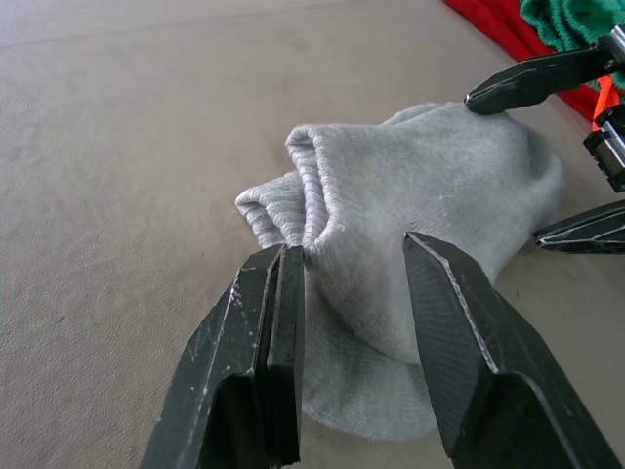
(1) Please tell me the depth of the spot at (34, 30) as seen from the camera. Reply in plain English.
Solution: Depth: 16.6cm.
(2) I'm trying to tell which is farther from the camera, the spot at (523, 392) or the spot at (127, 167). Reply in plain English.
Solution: The more distant is the spot at (127, 167).
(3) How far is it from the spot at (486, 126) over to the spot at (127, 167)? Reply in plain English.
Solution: ~16.0cm
